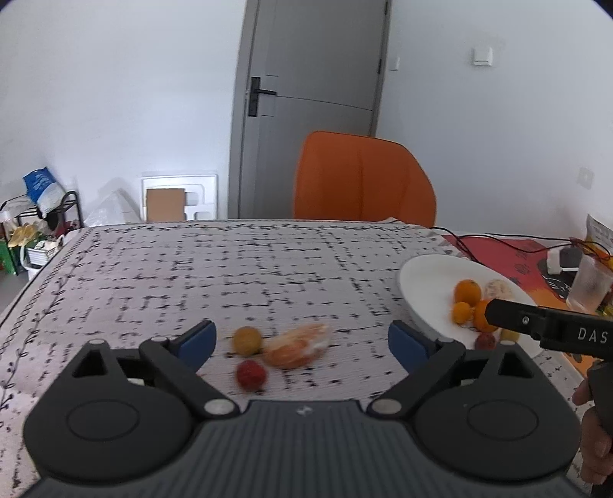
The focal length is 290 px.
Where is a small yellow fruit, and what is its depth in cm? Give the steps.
Pixel: (247, 340)
Edge pixels: (232, 341), (263, 341)
Span in pixels = 263 - 232 = 31 px
Actual span ≈ 2.6 cm
Depth = focal length · actual span / span in pixels = 290 · 2.6 / 31 = 24.3 cm
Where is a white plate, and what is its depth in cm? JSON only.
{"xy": [425, 276], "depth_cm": 34.1}
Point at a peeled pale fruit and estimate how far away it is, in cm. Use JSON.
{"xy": [497, 289], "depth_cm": 31.5}
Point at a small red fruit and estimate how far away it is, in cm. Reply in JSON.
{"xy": [251, 375], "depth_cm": 19.4}
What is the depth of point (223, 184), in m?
1.599
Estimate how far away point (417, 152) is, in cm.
128.6
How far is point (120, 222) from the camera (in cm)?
127.7
